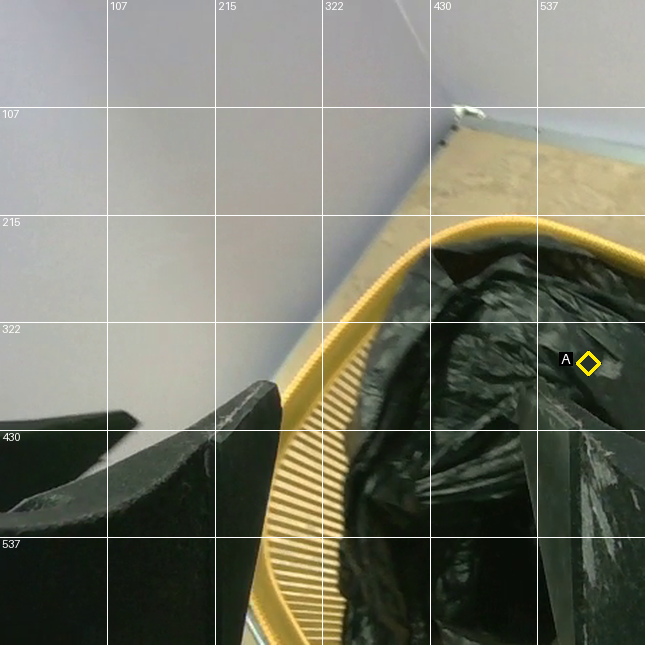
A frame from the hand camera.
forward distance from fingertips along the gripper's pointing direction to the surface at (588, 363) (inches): 1.9
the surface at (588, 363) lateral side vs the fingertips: right
